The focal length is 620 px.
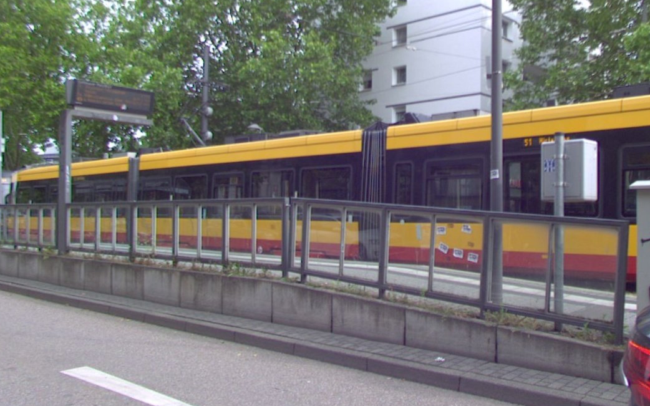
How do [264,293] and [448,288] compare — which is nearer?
[448,288]

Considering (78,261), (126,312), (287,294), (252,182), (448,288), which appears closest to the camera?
(448,288)

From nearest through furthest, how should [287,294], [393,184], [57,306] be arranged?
[287,294]
[57,306]
[393,184]

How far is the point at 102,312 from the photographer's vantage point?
361 inches

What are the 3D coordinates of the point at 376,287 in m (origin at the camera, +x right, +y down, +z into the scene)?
(0.53, 0.84, 6.33)

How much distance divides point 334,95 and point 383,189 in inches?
1069

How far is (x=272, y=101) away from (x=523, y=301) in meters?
35.8

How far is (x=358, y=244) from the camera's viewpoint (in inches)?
565

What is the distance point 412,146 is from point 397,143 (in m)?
0.44

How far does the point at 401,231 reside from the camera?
44.0ft

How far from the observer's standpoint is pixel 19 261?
42.6 feet

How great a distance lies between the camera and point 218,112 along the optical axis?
138 feet

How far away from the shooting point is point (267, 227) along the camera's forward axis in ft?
54.7

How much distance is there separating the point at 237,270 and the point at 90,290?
3.85 metres

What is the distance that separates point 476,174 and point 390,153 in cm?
244

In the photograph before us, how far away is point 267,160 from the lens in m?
16.7

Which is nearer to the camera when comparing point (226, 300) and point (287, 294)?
point (287, 294)

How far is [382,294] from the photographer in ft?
20.5

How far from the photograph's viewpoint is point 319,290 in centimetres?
680

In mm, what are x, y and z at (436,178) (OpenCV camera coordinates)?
(2306, -493, 12653)

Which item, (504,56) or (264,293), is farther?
(264,293)

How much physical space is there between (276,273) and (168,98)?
3224 centimetres

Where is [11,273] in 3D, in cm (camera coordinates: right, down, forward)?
(-634, 140, 1323)
